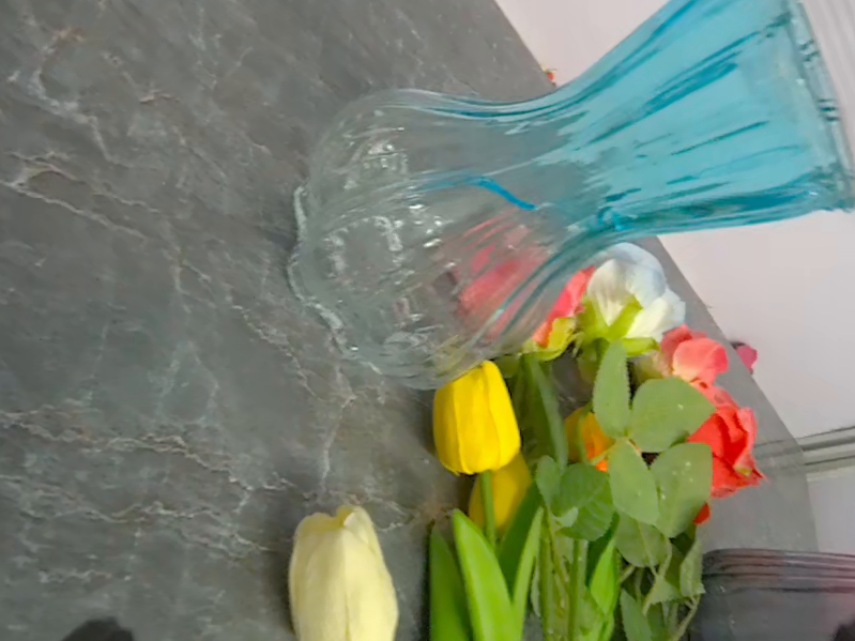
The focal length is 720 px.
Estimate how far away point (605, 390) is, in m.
0.38
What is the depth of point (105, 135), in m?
0.24
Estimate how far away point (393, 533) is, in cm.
29.3
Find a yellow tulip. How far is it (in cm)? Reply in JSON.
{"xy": [344, 594], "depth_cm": 22.5}
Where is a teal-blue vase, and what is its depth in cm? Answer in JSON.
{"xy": [457, 197], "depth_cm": 24.4}
